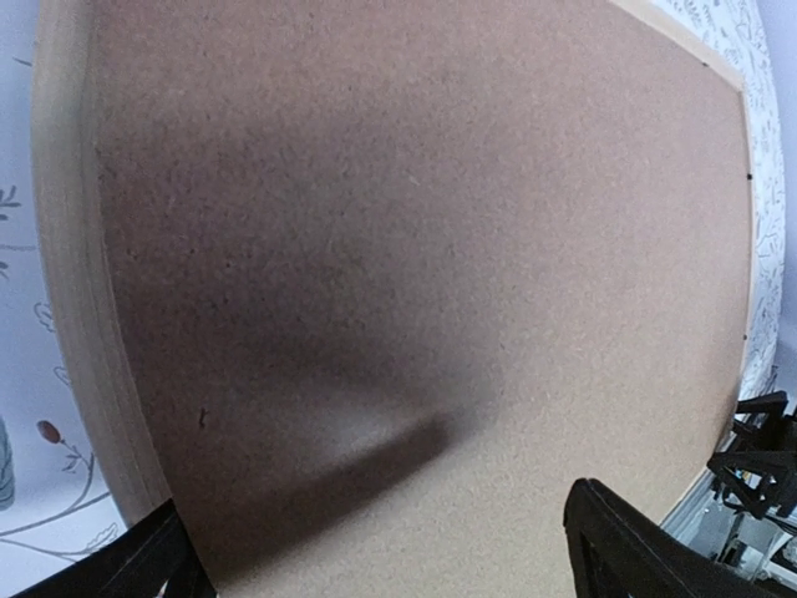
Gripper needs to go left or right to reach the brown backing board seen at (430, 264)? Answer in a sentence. Relative to the gripper, the brown backing board seen at (430, 264) is on the right.
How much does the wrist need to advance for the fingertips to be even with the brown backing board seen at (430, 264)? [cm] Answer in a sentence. The gripper's remaining advance to be level with the brown backing board seen at (430, 264) is 5.9 cm.
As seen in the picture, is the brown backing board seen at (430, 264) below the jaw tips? No.
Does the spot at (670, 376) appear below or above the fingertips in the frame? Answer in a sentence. In the frame, the spot at (670, 376) is above the fingertips.
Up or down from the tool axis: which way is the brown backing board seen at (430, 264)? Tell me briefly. Move up.
